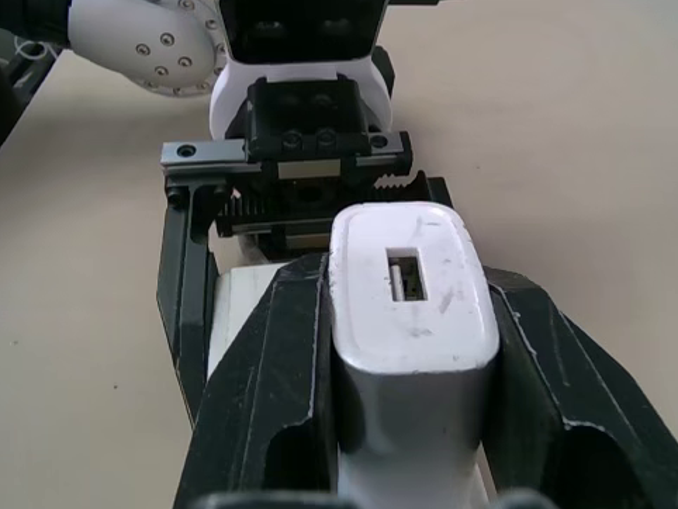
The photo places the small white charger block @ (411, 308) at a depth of 3.0 inches.
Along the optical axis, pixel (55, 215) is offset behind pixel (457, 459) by 5.7 inches.
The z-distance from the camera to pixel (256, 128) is 6.4 inches.
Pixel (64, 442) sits 6.2 inches from the camera.
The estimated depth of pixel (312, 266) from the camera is 3.5 inches.
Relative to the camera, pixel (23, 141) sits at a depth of 10.3 inches.
